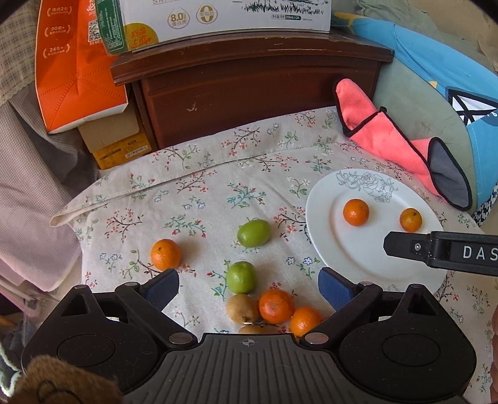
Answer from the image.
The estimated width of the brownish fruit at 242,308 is 2.8 cm.
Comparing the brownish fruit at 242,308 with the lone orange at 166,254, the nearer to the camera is the brownish fruit.
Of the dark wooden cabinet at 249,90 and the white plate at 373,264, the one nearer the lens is the white plate.
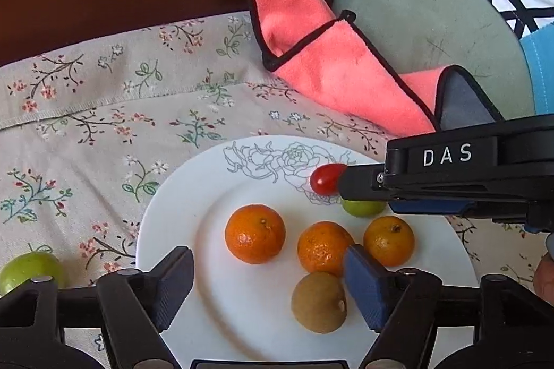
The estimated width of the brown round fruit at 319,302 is 2.8 cm.
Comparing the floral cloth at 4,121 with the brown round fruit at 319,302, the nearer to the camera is the brown round fruit.
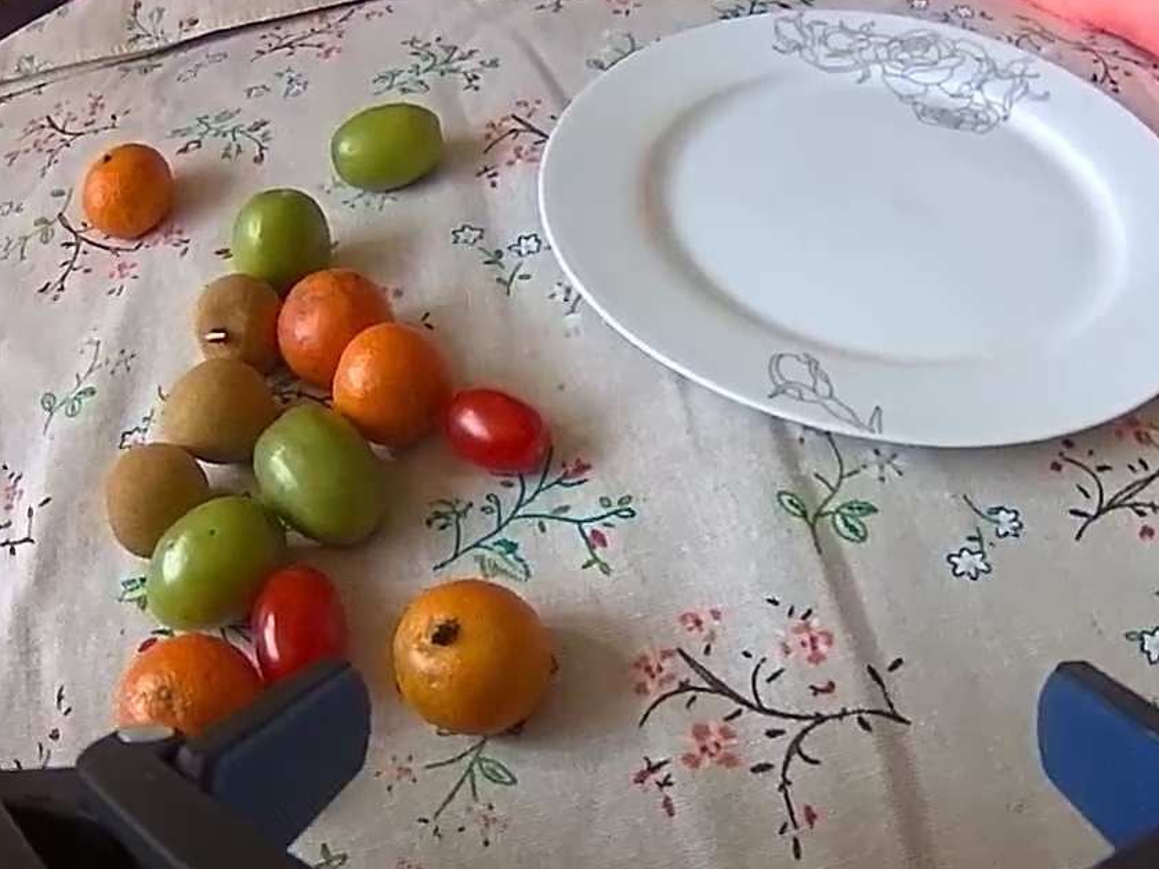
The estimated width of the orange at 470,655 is 3.3 cm.
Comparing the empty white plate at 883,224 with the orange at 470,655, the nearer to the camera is the orange.
